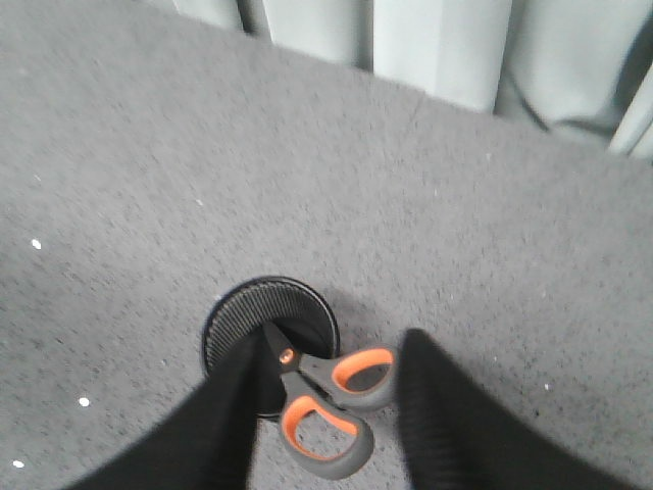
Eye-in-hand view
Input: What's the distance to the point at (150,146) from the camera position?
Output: About 19.6 inches.
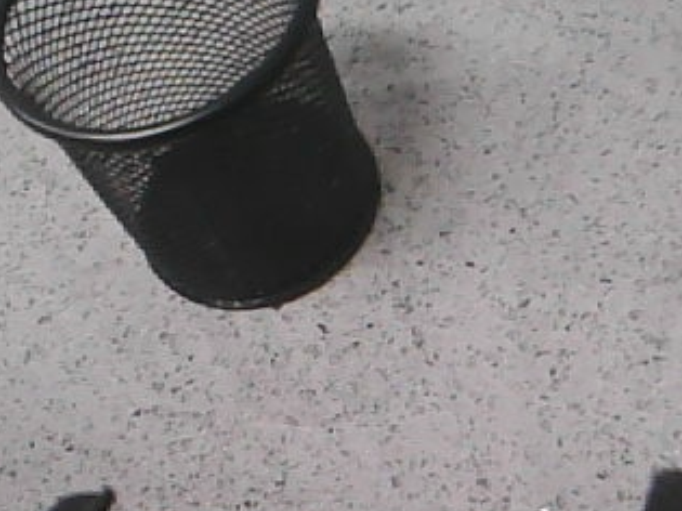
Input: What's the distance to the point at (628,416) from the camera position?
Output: About 11.5 inches.
